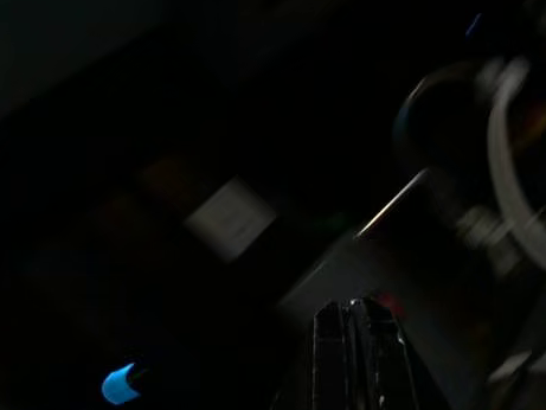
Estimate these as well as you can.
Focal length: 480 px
1. Estimate how far from the lens the spot at 371,305 is. Report lengths in inches. Tell me briefly.
Depth: 3.9 inches.
2. Checking: how far is the spot at 354,288 from my camera right now (inches)? Tell me briefly.
Maybe 19.5 inches.
3. hey which is further back, the spot at 381,399 or the spot at 283,308
Answer in a sentence.
It's the spot at 283,308.
4. whats closer to the camera the spot at 210,249 or the spot at 320,337
Answer in a sentence.
The spot at 320,337 is in front.
5. How far off is the spot at 235,231 from whoever took this picture (inches)? Tell me briefly.
Estimated at 25.3 inches.
6. Compute the norm of the vector from the spot at 235,231 to the spot at 210,249. Report lengths in inches. Tell me briefly.
approx 1.6 inches
